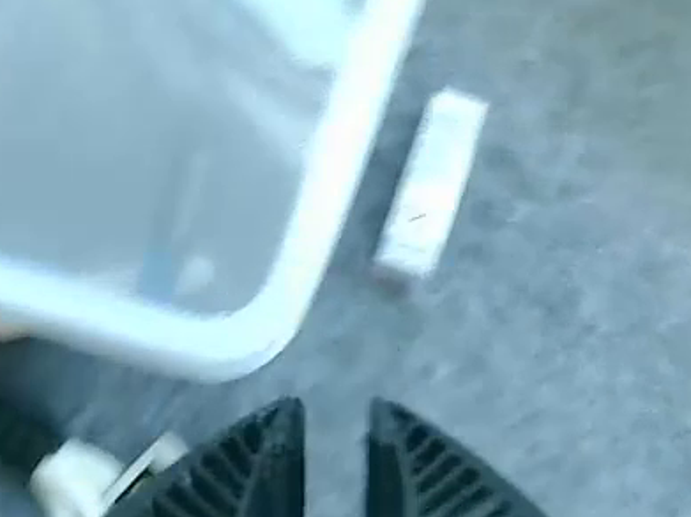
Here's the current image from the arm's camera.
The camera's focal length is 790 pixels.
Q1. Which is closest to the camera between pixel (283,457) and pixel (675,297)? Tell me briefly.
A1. In the depth comparison of pixel (283,457) and pixel (675,297), the closer one is pixel (283,457).

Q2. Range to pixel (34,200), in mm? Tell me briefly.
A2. The distance from the camera to pixel (34,200) is 226mm.

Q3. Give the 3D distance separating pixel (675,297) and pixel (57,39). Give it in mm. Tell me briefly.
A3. The estimated distance from pixel (57,39) to pixel (675,297) is 203mm.

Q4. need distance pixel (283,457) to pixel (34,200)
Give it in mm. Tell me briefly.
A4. From pixel (283,457) to pixel (34,200) it is 142mm.

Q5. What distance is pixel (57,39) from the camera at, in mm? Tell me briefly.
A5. Along the camera's viewing axis, pixel (57,39) is 240mm out.

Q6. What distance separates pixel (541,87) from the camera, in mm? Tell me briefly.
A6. The camera sees pixel (541,87) at a depth of 258mm.

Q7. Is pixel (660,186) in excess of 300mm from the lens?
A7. Nope.

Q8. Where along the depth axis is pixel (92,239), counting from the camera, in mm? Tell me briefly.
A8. Along the camera's viewing axis, pixel (92,239) is 226mm out.

